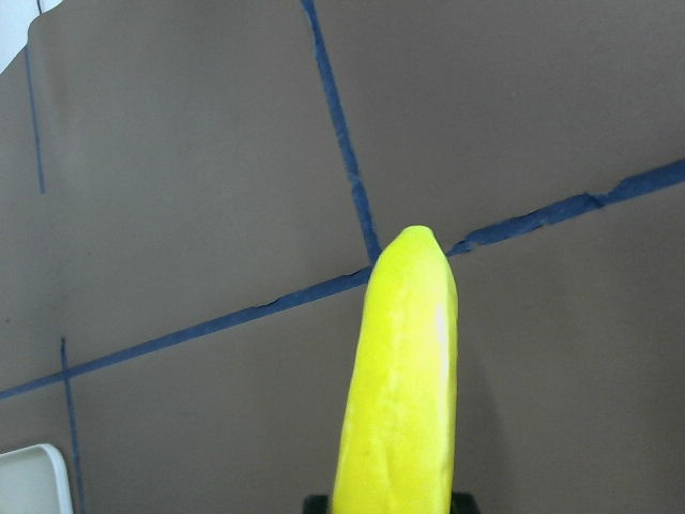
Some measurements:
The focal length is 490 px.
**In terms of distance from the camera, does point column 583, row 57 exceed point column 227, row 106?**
no

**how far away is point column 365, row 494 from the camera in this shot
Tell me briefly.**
That's 13.7 centimetres.

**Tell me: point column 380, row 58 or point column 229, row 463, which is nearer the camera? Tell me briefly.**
Pretty sure it's point column 380, row 58.

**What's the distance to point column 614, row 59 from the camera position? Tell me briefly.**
Estimated at 23.7 centimetres.

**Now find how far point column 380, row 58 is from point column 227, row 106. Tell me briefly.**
Straight line: 13.9 centimetres.

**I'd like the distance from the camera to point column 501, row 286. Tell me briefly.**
26.5 centimetres.

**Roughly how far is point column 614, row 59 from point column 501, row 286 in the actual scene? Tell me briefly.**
approx 12.3 centimetres

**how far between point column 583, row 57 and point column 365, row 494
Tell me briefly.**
Just about 22.7 centimetres.

